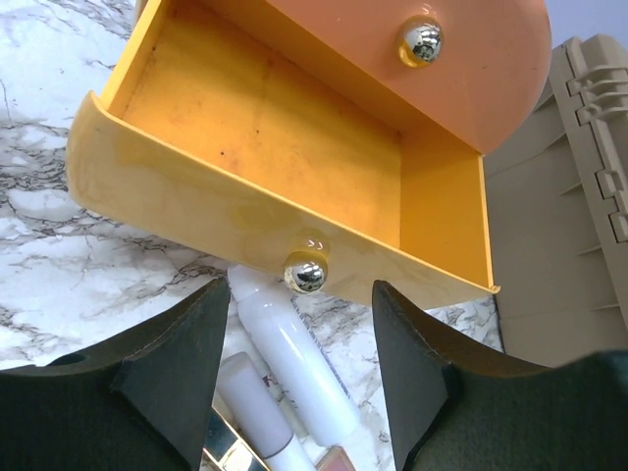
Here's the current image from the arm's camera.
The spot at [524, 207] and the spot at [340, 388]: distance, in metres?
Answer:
0.361 m.
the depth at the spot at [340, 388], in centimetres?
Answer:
30.2 cm.
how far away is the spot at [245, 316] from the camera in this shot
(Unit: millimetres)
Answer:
293 mm.
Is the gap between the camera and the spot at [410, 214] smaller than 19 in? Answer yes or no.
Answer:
Yes.
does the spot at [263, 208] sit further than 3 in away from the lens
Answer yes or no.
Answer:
Yes.
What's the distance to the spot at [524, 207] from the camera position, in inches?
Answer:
19.8 in.
